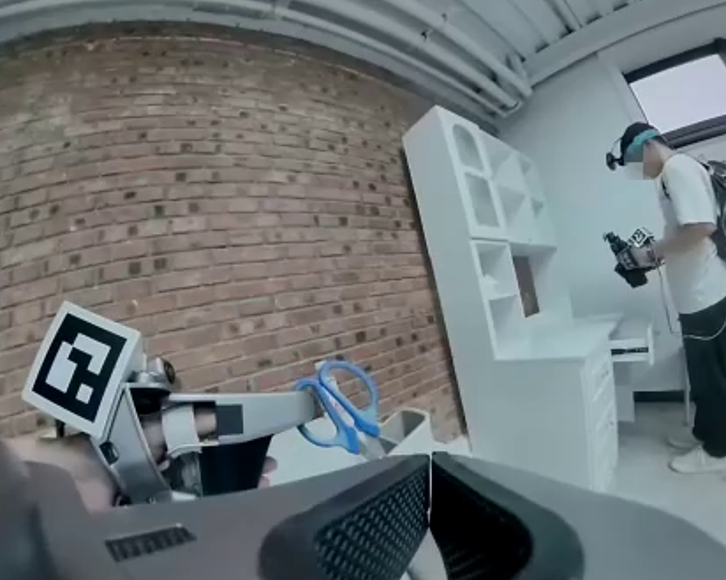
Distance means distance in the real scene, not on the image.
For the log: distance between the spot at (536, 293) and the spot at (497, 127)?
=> 159.2cm
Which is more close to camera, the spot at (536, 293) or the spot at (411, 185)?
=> the spot at (411, 185)
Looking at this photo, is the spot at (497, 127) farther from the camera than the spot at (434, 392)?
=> yes
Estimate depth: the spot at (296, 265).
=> 97.7cm
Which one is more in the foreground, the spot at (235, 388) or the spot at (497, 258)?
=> the spot at (235, 388)
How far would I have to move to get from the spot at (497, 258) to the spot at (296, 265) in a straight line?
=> 86.4cm
